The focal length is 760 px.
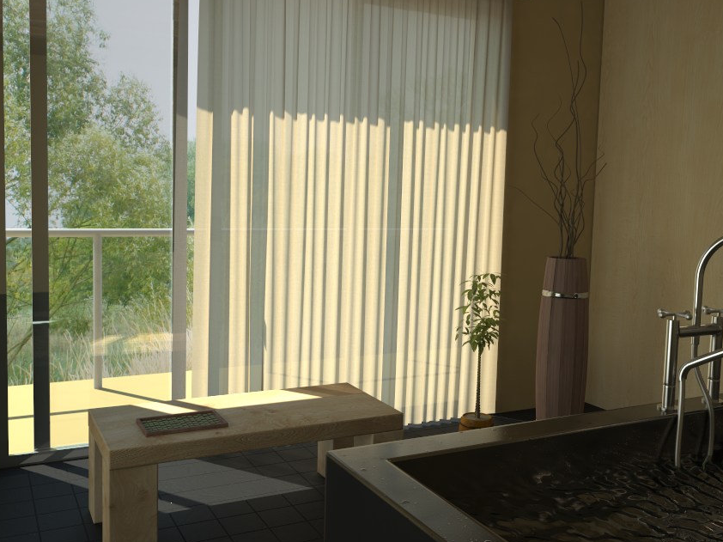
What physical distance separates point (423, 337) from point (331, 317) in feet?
1.86

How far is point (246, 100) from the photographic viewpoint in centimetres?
354

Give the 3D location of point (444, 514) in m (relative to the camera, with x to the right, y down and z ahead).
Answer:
(0.14, 0.40, 1.26)

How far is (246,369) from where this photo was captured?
3.66 metres

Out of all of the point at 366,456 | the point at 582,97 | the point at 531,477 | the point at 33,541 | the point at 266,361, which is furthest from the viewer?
the point at 582,97

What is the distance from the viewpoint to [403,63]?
3.86 metres

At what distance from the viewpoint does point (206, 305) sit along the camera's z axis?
3.54 meters

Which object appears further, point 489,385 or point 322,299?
point 489,385

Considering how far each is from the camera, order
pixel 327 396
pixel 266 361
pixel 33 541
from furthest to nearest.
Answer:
pixel 266 361, pixel 327 396, pixel 33 541

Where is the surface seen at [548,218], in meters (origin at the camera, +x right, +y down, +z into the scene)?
(1.10, -0.31, 4.46)

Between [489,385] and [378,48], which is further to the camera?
[489,385]

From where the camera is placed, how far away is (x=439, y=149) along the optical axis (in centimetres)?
402

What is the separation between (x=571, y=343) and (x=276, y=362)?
1410mm

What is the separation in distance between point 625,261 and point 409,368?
143 centimetres

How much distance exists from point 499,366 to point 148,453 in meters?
2.38

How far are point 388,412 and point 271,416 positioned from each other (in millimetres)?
459

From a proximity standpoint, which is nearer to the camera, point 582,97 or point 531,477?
point 531,477

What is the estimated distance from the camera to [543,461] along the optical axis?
1690mm

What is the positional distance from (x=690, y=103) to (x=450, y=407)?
6.75 feet

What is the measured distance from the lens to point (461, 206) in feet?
13.5

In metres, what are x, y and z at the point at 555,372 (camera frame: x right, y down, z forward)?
(0.92, 0.48, 3.61)

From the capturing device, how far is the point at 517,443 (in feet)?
5.42

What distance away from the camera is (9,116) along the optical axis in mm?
3274
